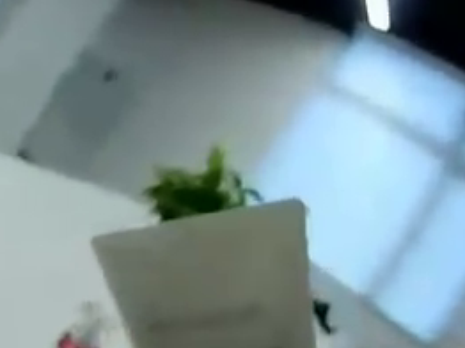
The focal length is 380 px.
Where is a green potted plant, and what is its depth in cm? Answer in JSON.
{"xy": [181, 194], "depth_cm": 109.4}
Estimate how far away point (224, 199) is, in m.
1.132
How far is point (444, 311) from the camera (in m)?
1.997
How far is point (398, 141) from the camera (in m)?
2.230
